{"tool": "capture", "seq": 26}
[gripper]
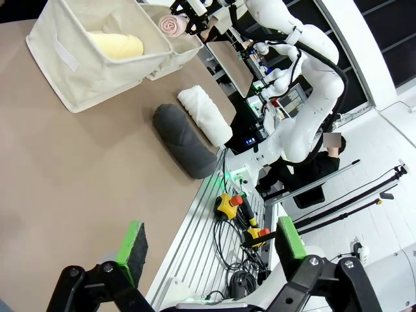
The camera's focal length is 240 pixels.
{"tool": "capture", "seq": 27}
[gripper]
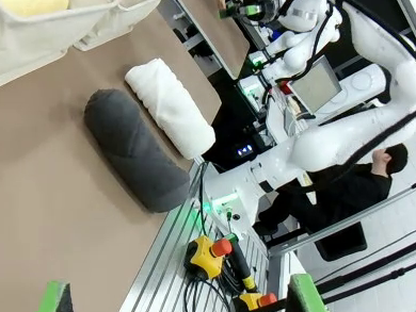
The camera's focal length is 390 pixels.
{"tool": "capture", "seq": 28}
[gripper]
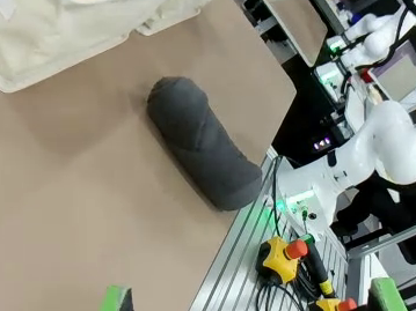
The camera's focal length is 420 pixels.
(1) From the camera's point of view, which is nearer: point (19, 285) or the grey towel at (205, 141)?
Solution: point (19, 285)
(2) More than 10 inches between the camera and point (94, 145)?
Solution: yes
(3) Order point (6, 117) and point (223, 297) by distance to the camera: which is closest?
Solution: point (6, 117)
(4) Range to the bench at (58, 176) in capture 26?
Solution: 12.4 inches
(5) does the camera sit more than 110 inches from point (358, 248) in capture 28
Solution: no
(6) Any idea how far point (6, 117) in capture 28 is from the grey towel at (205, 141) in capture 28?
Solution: 10.3 inches
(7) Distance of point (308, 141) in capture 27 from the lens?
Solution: 38.1 inches
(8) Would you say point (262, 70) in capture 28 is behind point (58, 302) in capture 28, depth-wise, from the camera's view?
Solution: yes
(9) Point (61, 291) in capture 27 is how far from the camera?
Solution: 4.9 inches
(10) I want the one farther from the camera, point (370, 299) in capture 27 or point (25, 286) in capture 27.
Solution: point (370, 299) in capture 27
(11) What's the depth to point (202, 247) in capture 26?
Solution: 29.0 inches
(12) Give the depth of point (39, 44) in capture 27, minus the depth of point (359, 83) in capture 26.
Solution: -127.8 inches
